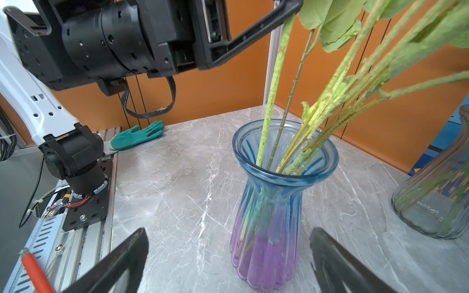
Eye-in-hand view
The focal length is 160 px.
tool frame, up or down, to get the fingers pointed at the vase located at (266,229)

down

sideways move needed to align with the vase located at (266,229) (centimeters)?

right 4.2 centimeters

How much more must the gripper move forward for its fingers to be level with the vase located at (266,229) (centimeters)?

~6.7 centimeters

